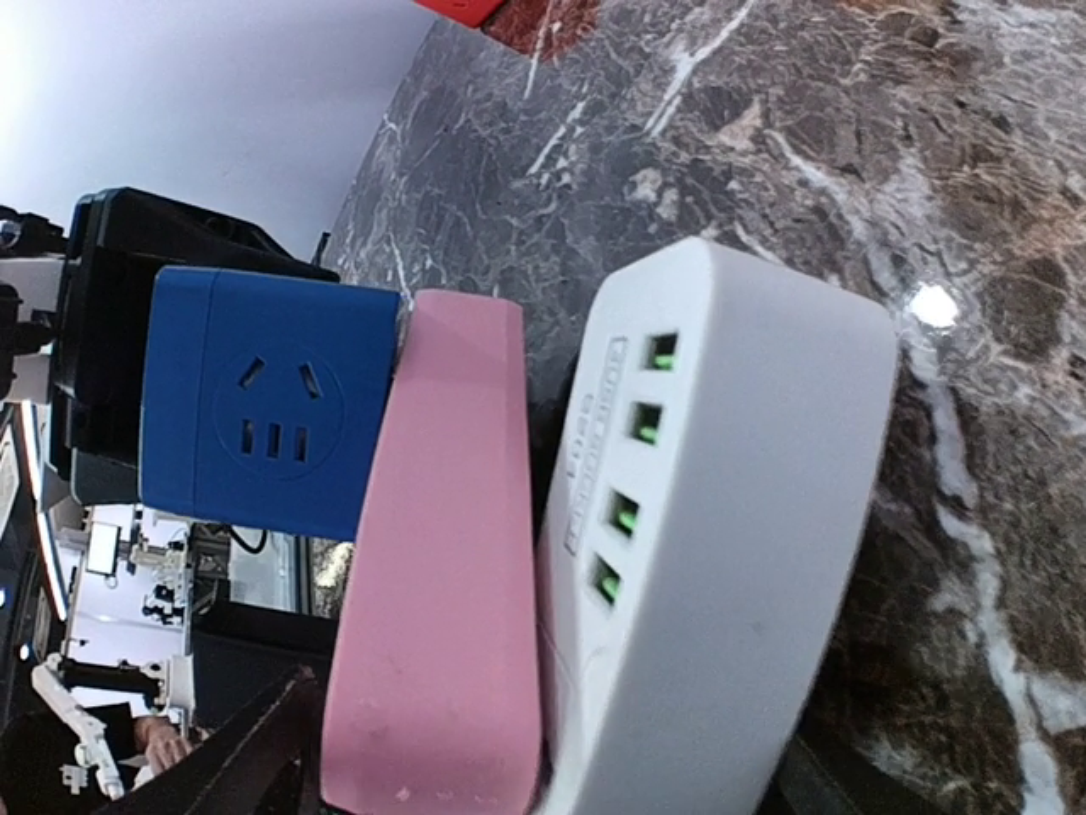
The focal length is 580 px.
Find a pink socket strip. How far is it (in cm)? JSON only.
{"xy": [431, 713], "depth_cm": 7.0}
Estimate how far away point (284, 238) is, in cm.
69.9
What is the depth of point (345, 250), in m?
0.53
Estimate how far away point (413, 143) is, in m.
0.40
